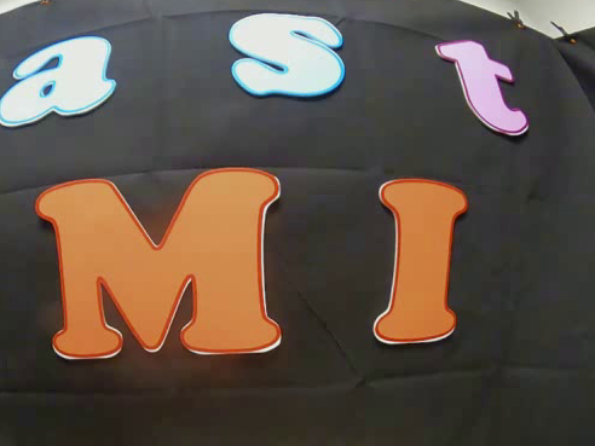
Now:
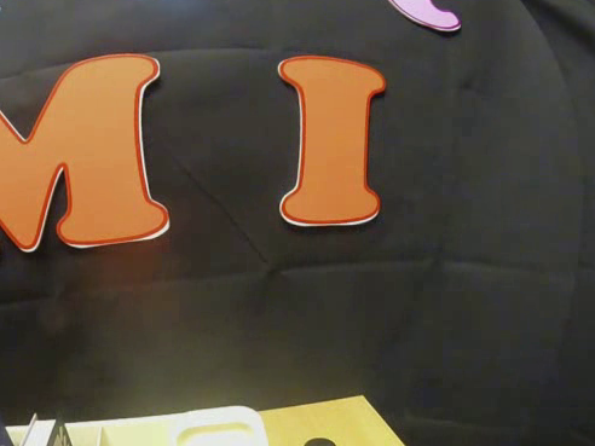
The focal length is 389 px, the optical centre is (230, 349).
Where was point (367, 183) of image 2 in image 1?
[446, 302]
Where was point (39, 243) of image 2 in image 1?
[162, 345]
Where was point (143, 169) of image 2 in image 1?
[262, 289]
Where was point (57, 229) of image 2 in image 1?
[180, 334]
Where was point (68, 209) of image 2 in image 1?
[192, 318]
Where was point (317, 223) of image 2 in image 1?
[403, 340]
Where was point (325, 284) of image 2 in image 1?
[406, 391]
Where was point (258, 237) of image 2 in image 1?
[352, 352]
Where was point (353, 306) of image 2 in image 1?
[428, 409]
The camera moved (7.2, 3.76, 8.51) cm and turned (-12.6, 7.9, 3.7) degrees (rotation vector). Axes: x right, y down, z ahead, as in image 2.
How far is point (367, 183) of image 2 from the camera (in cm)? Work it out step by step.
Same point in image 1: (446, 302)
Lens distortion: too large to triangulate
Depth ≈ 50.9 cm
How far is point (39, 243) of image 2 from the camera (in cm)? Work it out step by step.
Same point in image 1: (162, 345)
Lens distortion: too large to triangulate
Depth ≈ 45.8 cm
